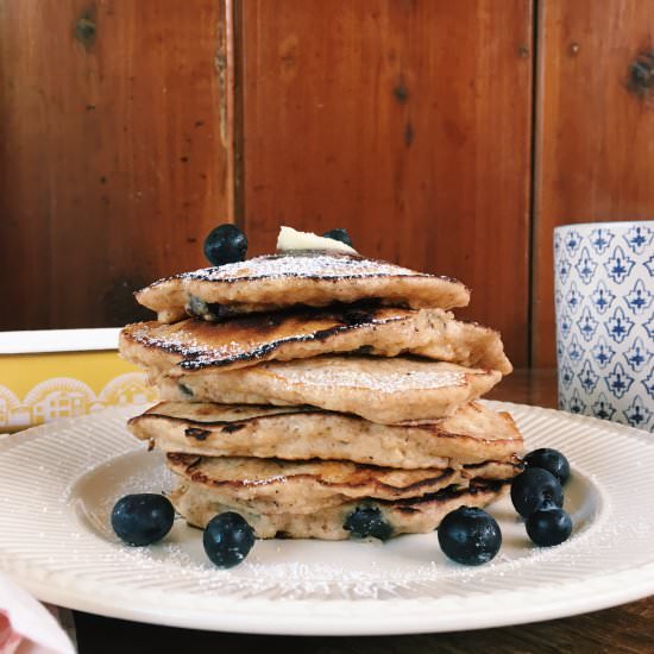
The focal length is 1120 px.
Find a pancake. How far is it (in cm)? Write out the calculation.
Position in the image: (309, 339)
Endpoints: (120, 343), (498, 335)
Size in the image = √((498 - 120)² + (343 - 335)²) = 378 px
Real size ≈ 10.9 cm
Depth = focal length × real size / size in the image = 1120 × 10.9 / 378 = 32.3 cm
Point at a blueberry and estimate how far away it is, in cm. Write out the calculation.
Position in the image: (142, 519)
Endpoints: (112, 523), (174, 513)
Size in the image = √((174 - 112)² + (523 - 513)²) = 63 px
Real size ≈ 1.7 cm
Depth = focal length × real size / size in the image = 1120 × 1.7 / 63 = 30.2 cm
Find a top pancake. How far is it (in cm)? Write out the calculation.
Position in the image: (297, 287)
Endpoints: (136, 294), (459, 282)
Size in the image = √((459 - 136)² + (294 - 282)²) = 323 px
Real size ≈ 9.5 cm
Depth = focal length × real size / size in the image = 1120 × 9.5 / 323 = 32.9 cm
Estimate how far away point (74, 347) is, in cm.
43.4
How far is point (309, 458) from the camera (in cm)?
31.6
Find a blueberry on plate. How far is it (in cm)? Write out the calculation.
Position in the image: (470, 536)
Endpoints: (439, 526), (498, 546)
Size in the image = √((498 - 439)² + (546 - 526)²) = 62 px
Real size ≈ 1.6 cm
Depth = focal length × real size / size in the image = 1120 × 1.6 / 62 = 28.9 cm
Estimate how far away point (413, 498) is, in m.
0.319
